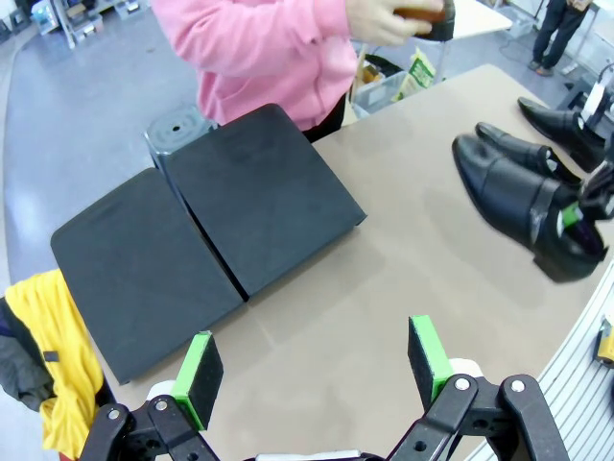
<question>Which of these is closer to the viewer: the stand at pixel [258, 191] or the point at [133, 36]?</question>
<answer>The stand at pixel [258, 191].</answer>
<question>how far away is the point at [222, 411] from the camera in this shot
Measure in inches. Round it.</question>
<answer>About 17 in.</answer>
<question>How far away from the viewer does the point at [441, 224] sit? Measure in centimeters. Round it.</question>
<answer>About 59 cm.</answer>
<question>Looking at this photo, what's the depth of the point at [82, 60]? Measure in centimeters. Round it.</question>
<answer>About 261 cm.</answer>
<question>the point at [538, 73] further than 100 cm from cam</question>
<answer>Yes.</answer>
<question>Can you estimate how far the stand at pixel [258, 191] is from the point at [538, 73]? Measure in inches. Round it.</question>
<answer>About 129 in.</answer>
